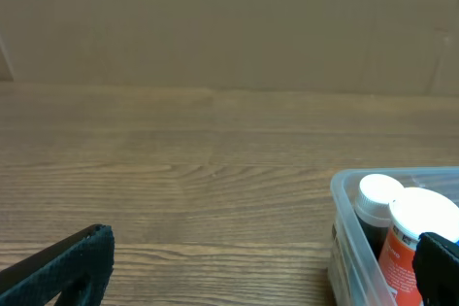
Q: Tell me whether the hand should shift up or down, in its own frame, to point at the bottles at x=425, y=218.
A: down
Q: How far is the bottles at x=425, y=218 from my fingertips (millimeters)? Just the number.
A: 94
